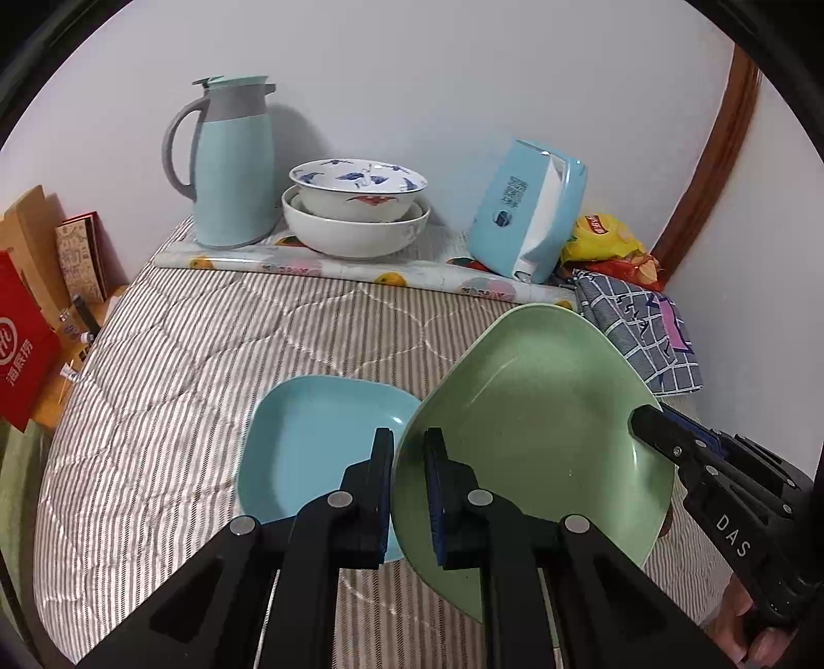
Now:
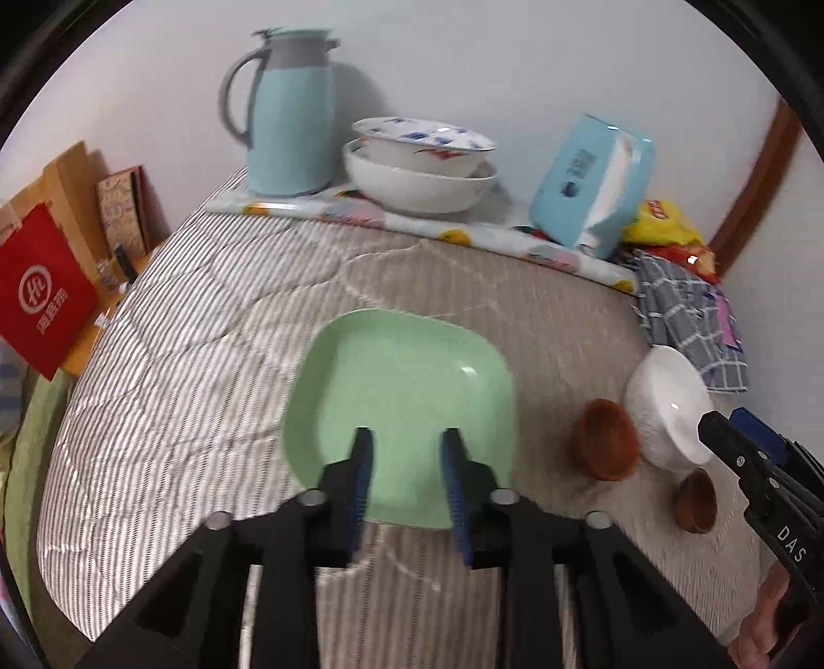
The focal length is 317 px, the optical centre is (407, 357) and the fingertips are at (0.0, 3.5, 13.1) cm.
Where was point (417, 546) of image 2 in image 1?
[370, 575]
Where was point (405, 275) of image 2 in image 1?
[342, 323]
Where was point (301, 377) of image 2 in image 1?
[251, 432]
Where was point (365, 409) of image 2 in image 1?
[310, 458]
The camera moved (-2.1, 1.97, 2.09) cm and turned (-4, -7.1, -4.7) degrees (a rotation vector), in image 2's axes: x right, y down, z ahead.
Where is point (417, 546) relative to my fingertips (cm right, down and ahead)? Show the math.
Same point in image 1: (370, 575)
Lens distortion: too large to triangulate
Depth by eye: about 17.8 cm
Right of the camera: about 0.7 cm
Down from the camera: about 12.1 cm
Offset = (right, down, depth) - fingertips = (0.7, 12.1, 17.8) - (0.0, 3.5, 13.1) = (0.7, 8.6, 4.7) cm
Between the fingers? no
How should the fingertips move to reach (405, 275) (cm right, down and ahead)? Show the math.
Same point in image 1: (342, 323)
Lens distortion: too large to triangulate
Depth by eye: about 31.3 cm
Right of the camera: about -0.2 cm
Down from the camera: about -8.3 cm
Offset = (right, down, depth) - fingertips = (-0.2, -8.3, 31.3) - (0.0, 3.5, 13.1) = (-0.2, -11.8, 18.2) cm
Between the fingers? no
